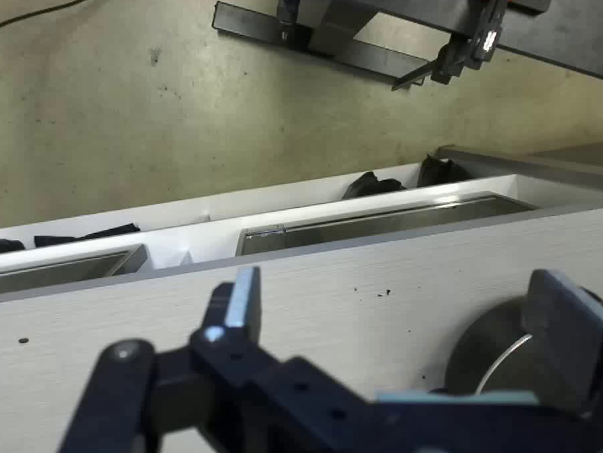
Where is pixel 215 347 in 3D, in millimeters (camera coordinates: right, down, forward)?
(-20, 27, 110)

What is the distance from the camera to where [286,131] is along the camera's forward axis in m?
1.52

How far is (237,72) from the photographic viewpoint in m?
1.47

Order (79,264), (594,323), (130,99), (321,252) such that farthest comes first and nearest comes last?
(130,99)
(79,264)
(321,252)
(594,323)

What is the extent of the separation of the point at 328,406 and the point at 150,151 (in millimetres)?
1527

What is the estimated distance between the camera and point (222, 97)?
148.5 cm

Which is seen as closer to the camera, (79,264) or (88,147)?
(79,264)

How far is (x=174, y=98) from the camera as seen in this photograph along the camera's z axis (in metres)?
1.48

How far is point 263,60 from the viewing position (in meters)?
1.47

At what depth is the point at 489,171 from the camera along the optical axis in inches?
42.57

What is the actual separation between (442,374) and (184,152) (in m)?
1.12

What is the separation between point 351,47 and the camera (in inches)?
55.53

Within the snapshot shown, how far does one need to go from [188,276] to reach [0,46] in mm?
1243

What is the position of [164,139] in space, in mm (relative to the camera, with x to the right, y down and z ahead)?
(-424, -269, 1506)

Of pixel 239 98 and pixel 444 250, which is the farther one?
pixel 239 98

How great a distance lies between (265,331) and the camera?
0.62m

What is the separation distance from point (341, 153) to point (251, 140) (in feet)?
0.95

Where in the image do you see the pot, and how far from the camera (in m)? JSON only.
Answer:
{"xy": [476, 344], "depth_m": 0.581}
